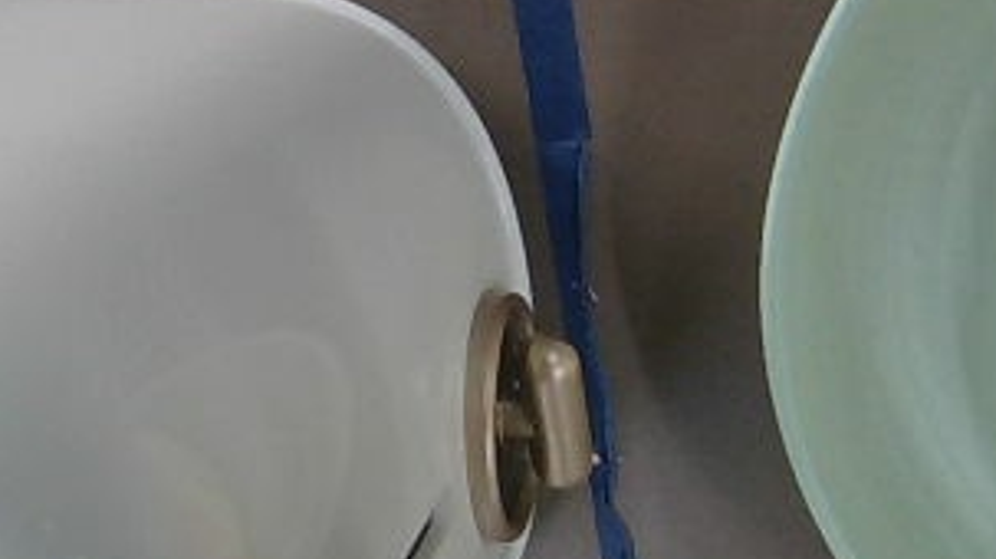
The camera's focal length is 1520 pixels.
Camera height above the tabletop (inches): 10.1
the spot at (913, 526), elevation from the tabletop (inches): 0.7
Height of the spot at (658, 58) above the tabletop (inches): 0.0
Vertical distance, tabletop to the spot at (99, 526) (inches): 5.7
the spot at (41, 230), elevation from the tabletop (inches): 4.8
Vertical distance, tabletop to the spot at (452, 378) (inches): 2.4
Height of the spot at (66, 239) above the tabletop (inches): 4.8
